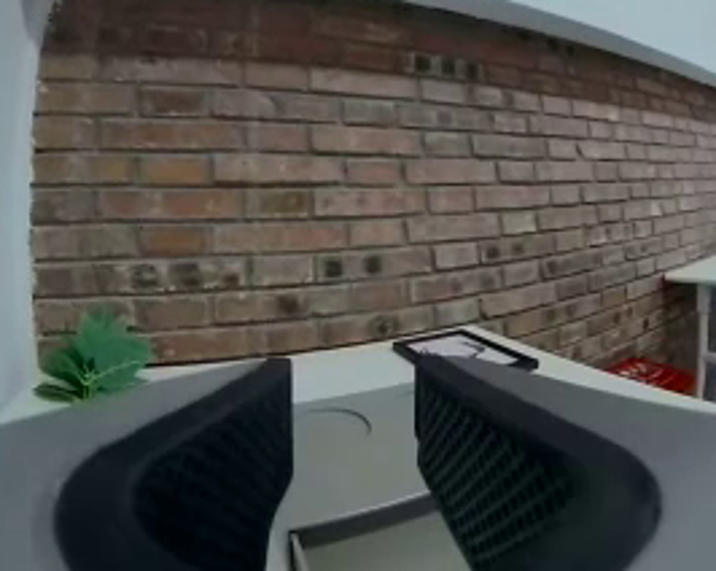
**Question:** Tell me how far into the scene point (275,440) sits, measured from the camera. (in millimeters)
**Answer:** about 104 mm

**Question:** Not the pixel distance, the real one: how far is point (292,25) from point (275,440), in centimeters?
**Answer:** about 74.8 cm

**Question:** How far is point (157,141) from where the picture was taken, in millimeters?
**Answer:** about 591 mm

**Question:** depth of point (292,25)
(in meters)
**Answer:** about 0.638 m

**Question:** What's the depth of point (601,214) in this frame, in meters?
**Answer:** about 1.014 m

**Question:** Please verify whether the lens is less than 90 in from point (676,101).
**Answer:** yes

